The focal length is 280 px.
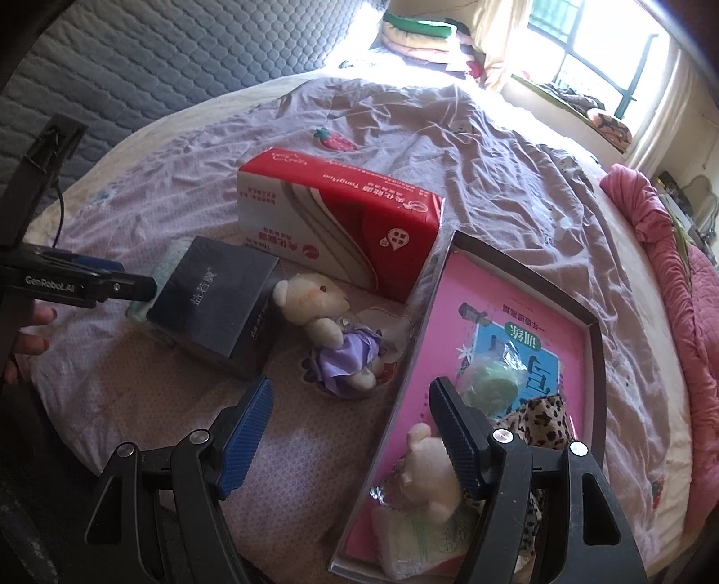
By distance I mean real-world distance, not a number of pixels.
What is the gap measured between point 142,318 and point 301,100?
0.53 metres

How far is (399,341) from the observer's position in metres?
0.23

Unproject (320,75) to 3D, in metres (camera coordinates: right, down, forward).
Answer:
(-0.126, -0.748, 0.734)

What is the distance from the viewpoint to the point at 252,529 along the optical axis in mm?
127

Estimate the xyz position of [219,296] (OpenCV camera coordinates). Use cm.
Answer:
(-8.8, 0.2, 15.9)

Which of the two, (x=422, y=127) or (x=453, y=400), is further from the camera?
(x=422, y=127)

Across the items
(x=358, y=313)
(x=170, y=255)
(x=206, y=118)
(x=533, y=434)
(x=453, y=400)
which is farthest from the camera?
(x=206, y=118)

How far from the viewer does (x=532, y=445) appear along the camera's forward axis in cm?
12.6

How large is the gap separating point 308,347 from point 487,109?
41.65 inches

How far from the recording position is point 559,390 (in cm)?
21.7

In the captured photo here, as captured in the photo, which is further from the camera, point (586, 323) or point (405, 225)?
point (586, 323)

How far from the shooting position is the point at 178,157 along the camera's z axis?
0.30 metres

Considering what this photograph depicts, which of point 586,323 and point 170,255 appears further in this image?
point 586,323

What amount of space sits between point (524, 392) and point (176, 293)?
291mm

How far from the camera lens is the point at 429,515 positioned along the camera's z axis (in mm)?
107

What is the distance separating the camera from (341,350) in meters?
0.18

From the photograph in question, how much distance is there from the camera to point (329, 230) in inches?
8.65

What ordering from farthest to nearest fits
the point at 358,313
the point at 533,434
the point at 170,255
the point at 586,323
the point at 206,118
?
the point at 206,118
the point at 586,323
the point at 358,313
the point at 170,255
the point at 533,434

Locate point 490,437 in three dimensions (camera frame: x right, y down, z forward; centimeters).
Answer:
(4.2, 4.6, 7.3)

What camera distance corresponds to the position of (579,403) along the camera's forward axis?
21.2 cm

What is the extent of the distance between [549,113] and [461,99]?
230.6 cm

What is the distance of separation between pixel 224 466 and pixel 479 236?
13.93 inches

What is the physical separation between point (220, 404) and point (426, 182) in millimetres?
380
